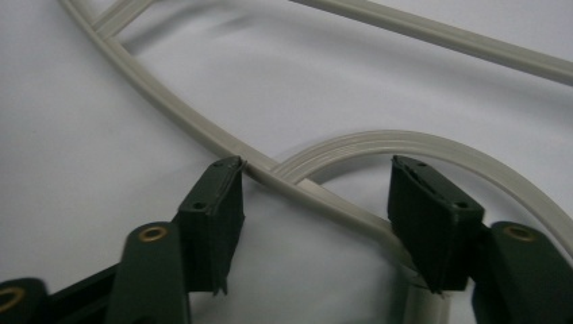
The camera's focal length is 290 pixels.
Quick one: how much further out is the spot at (419, 123) than the neck bar at (318, 196)? Roughly is fine.
1 inch
distance from camera to the spot at (280, 101)? Roughly is fine.
5 inches
The spot at (125, 60) is less than 10 inches from camera, true?
[a] No
[b] Yes
b
3 inches — is the spot at (358, 96) closer than that to the camera?
[a] No
[b] Yes
a
